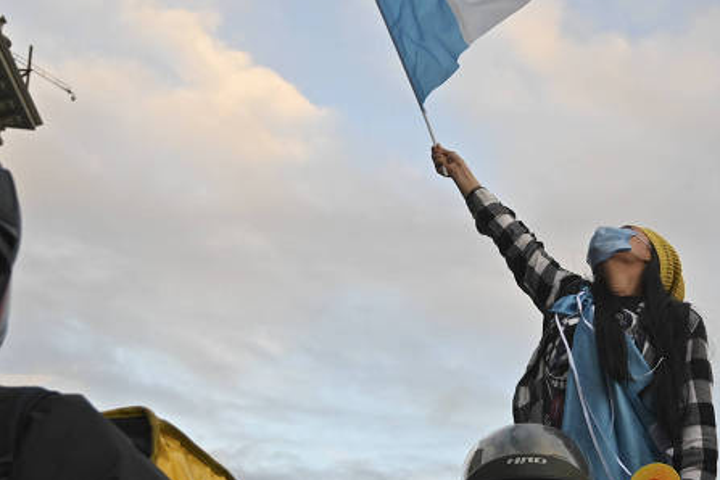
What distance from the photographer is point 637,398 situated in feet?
14.8

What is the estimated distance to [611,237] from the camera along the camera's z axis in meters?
4.84

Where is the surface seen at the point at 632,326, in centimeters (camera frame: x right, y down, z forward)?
(119, 38, 461)

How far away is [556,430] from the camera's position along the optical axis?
372cm

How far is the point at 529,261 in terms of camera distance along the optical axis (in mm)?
5263

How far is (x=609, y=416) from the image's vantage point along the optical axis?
4514 millimetres

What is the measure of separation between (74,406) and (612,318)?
3.30 metres

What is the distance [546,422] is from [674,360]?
65 cm

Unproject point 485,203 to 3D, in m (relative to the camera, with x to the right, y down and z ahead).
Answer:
(0.66, -0.19, 5.58)

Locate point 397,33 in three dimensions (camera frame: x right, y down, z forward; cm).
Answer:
(23, -121, 642)

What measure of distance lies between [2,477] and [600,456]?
130 inches

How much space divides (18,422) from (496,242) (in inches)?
158

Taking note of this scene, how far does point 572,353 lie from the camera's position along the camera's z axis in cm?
466

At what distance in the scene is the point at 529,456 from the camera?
11.5 feet

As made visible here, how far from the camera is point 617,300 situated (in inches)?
185

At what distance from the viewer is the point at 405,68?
20.6 ft
